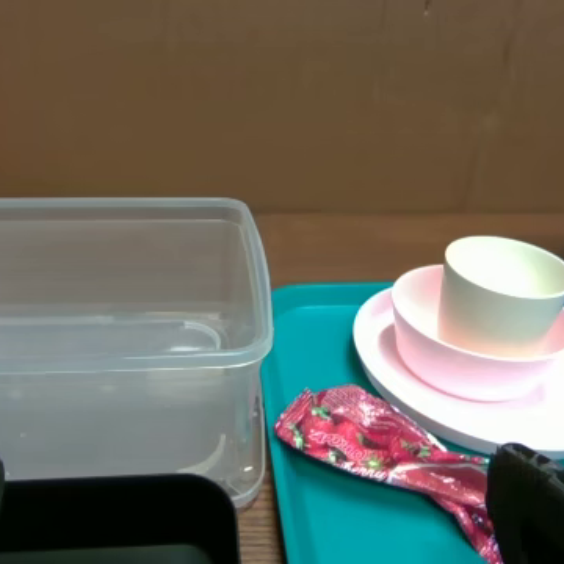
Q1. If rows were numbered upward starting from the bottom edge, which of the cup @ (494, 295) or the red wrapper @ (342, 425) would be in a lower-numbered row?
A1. The red wrapper

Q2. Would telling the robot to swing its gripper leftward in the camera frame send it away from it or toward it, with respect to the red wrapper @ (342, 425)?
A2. Away from it

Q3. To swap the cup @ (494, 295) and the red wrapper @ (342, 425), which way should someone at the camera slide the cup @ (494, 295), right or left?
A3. Left

